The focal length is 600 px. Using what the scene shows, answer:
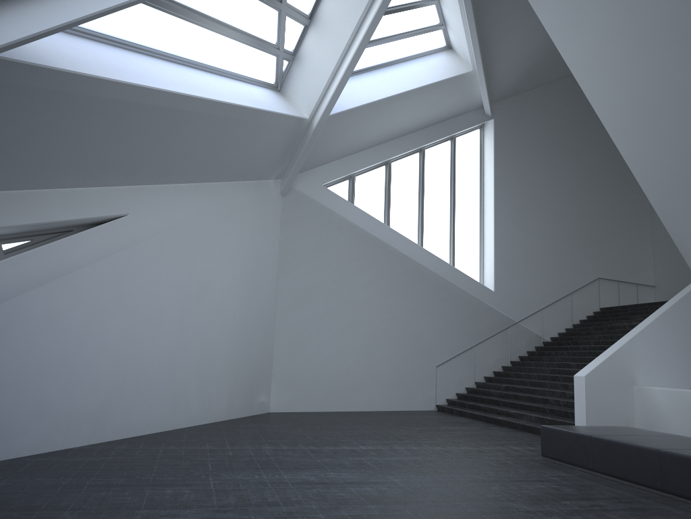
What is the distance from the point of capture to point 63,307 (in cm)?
846

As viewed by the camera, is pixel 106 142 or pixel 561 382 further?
pixel 561 382

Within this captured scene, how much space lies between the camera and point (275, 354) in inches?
600

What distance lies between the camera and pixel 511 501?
634 cm

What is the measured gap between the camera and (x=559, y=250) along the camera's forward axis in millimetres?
21086

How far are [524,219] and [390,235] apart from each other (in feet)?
18.6

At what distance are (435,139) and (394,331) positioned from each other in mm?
6223

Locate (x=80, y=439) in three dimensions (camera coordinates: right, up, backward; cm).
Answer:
(-387, -263, -875)

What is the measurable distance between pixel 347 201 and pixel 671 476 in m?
11.7

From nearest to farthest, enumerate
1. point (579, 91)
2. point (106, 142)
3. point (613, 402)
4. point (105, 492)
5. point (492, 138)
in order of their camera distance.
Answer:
point (105, 492)
point (106, 142)
point (613, 402)
point (492, 138)
point (579, 91)

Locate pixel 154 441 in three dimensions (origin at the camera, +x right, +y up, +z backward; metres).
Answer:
(-3.02, -2.88, -9.48)

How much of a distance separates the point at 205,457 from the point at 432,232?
40.6 feet

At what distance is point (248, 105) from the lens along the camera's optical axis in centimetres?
1153

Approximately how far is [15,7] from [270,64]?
771 cm

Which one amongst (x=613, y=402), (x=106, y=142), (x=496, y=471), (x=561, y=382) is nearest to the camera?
(x=496, y=471)

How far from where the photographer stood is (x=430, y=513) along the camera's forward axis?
18.7 feet

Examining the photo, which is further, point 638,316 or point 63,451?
point 638,316

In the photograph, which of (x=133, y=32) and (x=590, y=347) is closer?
(x=133, y=32)

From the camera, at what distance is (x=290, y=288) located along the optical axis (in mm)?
15666

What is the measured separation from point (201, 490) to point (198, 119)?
6.41m

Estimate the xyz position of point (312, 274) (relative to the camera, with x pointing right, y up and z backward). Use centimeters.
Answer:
(-89, -39, -1603)

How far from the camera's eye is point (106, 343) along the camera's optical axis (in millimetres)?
9312

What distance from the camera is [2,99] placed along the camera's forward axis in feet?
22.2
